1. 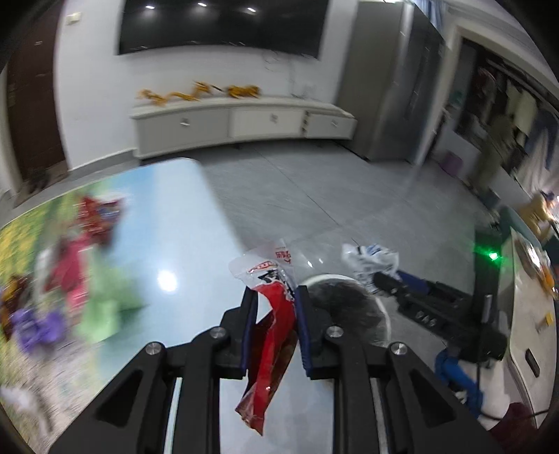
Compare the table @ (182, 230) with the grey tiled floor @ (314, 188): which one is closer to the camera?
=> table
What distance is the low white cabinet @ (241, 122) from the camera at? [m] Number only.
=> 1.284
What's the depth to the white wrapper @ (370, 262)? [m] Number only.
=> 0.233
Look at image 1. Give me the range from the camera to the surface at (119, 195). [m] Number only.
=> 0.297
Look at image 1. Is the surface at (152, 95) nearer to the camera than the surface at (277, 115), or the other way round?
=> surface at (152, 95)
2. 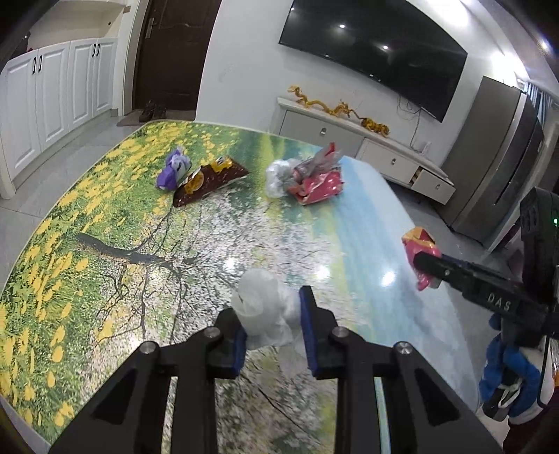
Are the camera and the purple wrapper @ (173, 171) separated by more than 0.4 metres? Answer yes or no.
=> No.
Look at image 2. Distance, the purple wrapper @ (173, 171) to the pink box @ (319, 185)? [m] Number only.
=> 0.187
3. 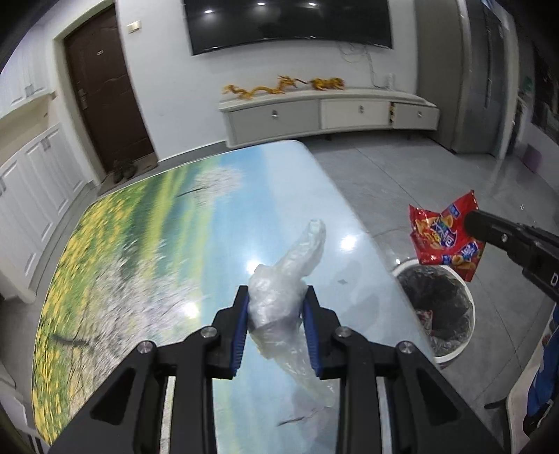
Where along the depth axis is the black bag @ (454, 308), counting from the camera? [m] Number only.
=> 0.340
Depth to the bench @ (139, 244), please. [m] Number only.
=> 0.278
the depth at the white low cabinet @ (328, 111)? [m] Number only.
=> 1.240
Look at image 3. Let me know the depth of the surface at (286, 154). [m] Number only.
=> 0.398
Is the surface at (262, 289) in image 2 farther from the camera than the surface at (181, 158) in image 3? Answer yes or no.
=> No.
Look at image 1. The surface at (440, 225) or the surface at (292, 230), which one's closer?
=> surface at (292, 230)
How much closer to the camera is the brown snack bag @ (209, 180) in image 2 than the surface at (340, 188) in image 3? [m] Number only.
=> 0.825
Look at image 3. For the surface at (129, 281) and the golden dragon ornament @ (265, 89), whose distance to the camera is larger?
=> golden dragon ornament @ (265, 89)
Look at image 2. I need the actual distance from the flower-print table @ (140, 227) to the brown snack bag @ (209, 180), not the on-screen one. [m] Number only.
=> 0.098
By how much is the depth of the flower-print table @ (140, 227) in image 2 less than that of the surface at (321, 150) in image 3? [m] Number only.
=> 1.203
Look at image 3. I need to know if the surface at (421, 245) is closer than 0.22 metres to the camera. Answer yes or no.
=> Yes.
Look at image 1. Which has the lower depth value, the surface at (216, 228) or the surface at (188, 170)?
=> surface at (216, 228)
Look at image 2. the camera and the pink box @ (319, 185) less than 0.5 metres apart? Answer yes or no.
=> Yes.
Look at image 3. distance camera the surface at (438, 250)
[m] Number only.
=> 0.120
